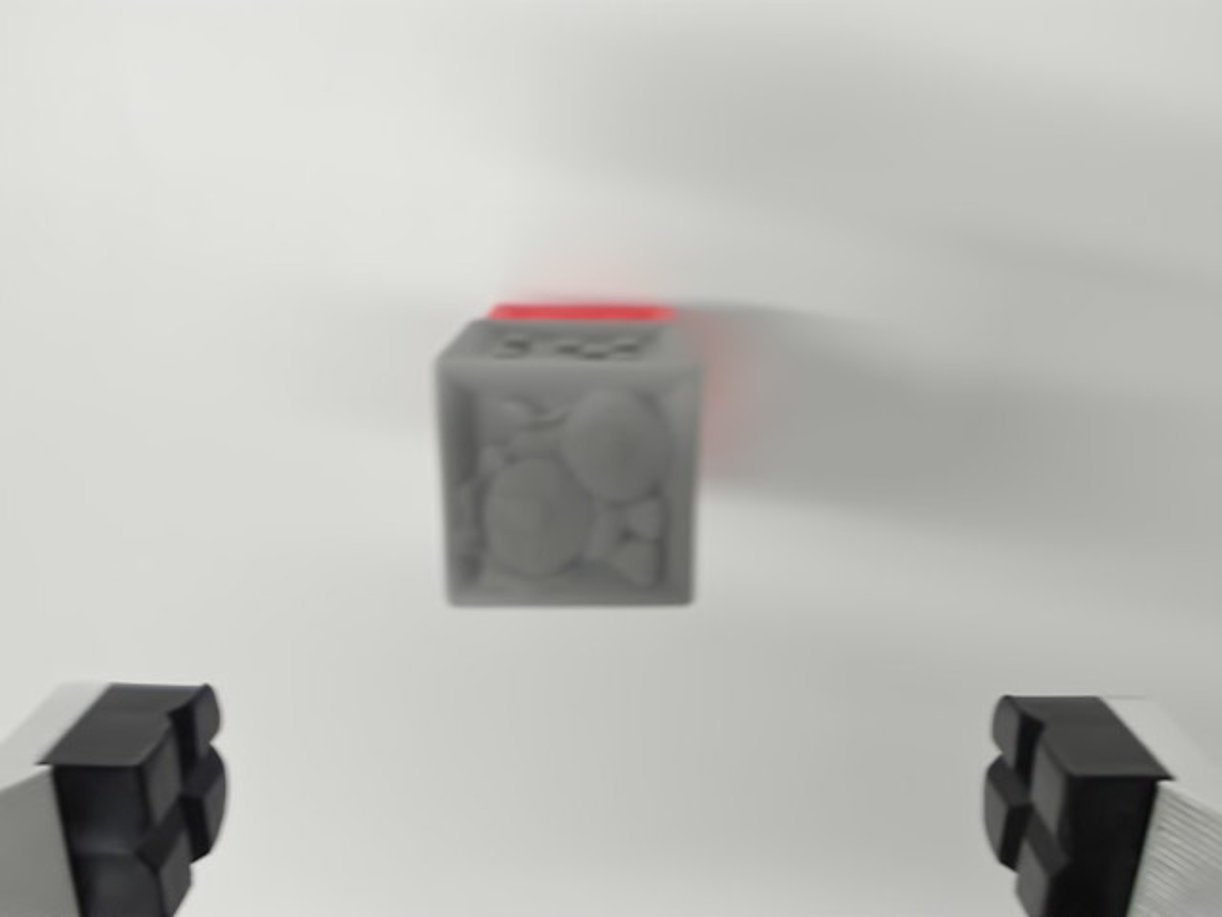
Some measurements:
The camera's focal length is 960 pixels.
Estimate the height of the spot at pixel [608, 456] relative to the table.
About 0.108 metres.
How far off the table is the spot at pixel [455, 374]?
About 0.109 metres.
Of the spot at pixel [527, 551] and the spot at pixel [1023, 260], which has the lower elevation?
The spot at pixel [1023, 260].
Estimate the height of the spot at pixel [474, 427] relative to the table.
About 0.109 metres.
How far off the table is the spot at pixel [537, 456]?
About 0.108 metres.
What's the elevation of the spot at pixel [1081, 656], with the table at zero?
About 0.000 metres.
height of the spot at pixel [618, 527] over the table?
About 0.108 metres.
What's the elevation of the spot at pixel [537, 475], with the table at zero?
About 0.108 metres.
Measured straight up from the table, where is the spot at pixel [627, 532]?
About 0.108 metres.
